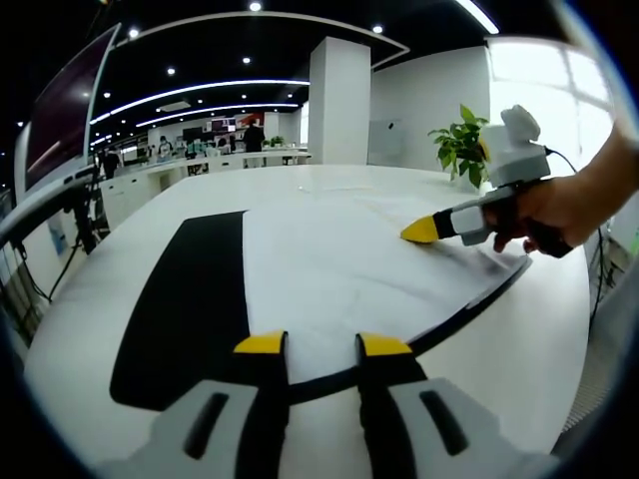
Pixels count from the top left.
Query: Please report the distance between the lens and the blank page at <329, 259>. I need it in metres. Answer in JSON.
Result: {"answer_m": 0.203}
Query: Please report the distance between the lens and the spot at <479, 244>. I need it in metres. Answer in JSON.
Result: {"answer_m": 0.219}
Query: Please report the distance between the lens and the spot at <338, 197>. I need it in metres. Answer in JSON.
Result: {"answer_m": 0.443}
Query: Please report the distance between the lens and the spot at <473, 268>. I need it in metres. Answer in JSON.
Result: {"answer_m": 0.174}
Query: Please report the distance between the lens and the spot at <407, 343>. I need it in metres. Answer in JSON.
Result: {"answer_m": 0.116}
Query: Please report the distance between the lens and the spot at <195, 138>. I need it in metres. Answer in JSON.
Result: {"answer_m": 4.248}
